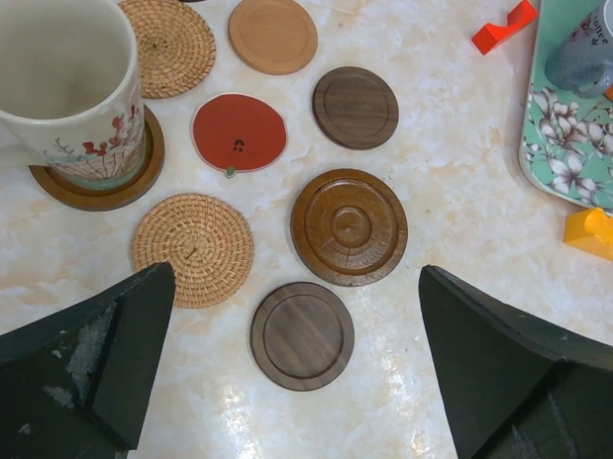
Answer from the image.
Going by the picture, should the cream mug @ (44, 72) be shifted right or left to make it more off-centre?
left
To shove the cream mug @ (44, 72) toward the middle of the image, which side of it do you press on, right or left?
left
